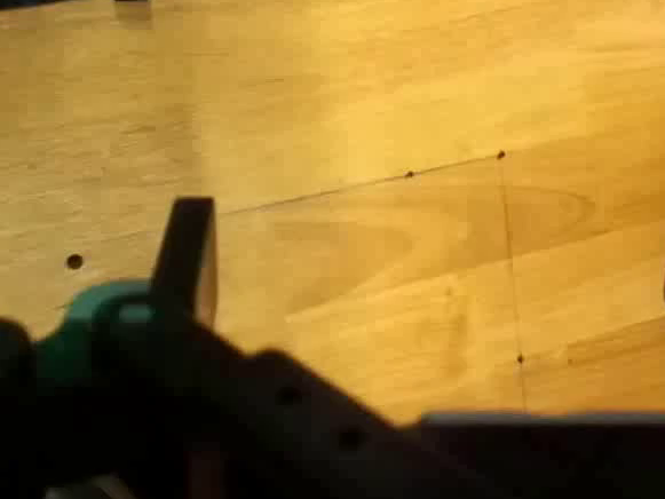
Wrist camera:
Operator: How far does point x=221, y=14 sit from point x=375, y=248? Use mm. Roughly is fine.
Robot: 185 millimeters
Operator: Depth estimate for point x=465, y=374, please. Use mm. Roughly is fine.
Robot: 610 millimeters
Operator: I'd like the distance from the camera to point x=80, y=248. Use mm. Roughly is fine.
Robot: 510 millimeters
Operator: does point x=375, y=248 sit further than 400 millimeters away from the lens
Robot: yes
